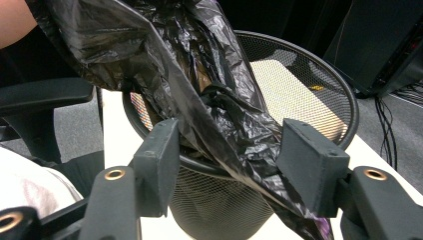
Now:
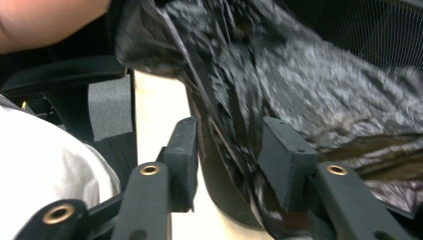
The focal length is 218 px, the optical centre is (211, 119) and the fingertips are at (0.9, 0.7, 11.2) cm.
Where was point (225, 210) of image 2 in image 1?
[190, 232]
